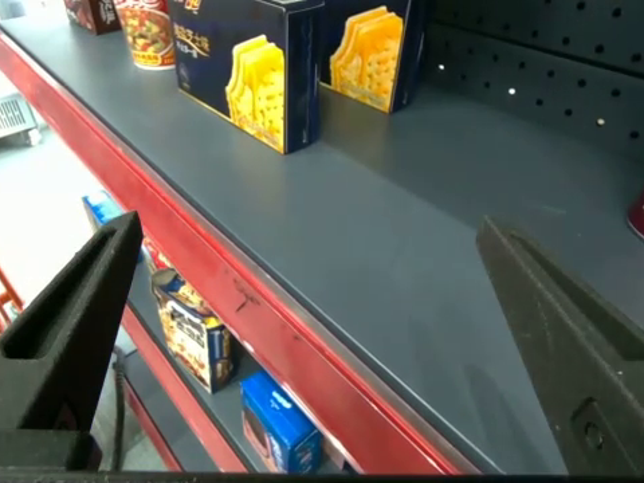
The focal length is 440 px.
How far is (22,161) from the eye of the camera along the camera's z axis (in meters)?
1.680

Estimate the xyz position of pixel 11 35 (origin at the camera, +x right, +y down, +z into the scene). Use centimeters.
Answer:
(-42.8, -28.5, 56.3)

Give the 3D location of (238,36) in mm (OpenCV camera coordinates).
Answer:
(-69, -168, 354)

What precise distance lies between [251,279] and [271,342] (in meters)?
0.043

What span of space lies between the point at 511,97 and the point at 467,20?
0.086m

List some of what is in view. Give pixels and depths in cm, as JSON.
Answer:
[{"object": "grey shelf board", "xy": [392, 269], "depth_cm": 29.2}]

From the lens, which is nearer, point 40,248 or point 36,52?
point 36,52

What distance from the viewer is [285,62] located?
0.333 meters

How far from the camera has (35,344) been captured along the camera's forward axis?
7.8cm

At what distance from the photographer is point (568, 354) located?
90 millimetres

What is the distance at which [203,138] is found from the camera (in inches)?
15.55

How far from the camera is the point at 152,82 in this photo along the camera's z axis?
0.476 metres

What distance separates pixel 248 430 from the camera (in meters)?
0.498

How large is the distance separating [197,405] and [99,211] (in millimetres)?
422

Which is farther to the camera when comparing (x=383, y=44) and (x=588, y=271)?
(x=383, y=44)

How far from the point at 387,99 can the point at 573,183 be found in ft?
0.591

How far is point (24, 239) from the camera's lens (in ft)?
4.660

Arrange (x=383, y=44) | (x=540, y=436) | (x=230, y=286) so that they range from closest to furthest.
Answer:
(x=540, y=436), (x=230, y=286), (x=383, y=44)
